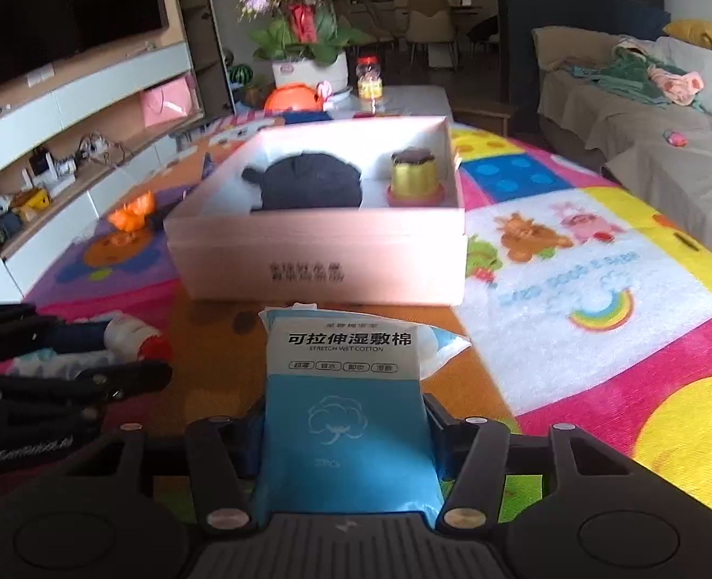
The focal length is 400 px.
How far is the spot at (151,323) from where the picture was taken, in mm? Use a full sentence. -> The spot at (151,323) sits 273 mm from the camera.
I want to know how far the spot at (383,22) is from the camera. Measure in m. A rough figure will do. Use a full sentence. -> The z-distance from the camera to the spot at (383,22) is 3.93 m.
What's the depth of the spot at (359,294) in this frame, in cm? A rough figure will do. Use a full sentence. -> Seen from the camera, the spot at (359,294) lies at a depth of 26 cm.
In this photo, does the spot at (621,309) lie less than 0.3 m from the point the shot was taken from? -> yes
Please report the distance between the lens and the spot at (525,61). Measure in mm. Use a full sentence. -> The range from the camera to the spot at (525,61) is 1721 mm.
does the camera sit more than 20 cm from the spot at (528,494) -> no
